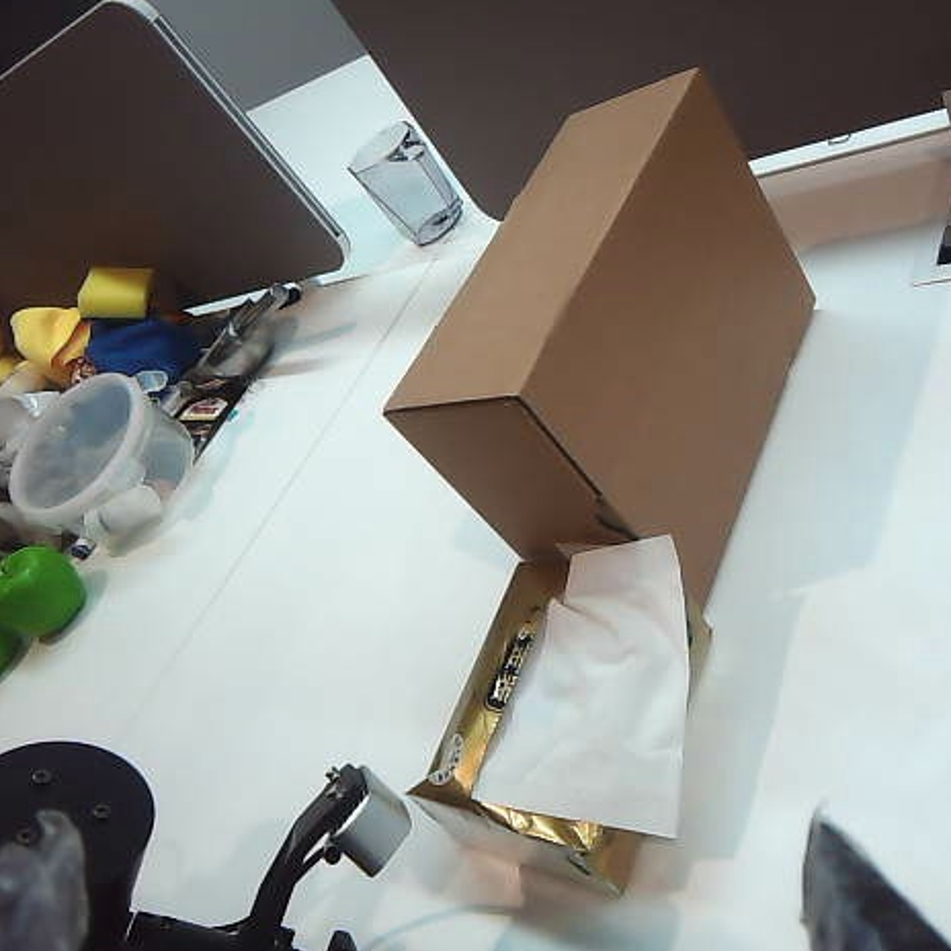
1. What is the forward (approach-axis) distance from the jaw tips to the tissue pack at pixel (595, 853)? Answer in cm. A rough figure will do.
18 centimeters
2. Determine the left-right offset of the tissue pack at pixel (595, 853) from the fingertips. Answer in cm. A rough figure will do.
3 centimeters to the right
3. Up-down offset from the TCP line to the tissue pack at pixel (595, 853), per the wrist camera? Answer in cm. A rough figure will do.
25 centimeters down
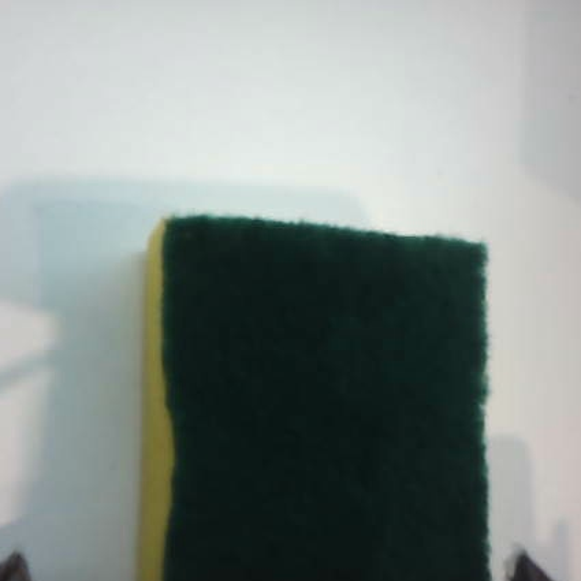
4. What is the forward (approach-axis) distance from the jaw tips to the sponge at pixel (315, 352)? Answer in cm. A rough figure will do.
3 centimeters
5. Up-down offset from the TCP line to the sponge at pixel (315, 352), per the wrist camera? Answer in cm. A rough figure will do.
2 centimeters up
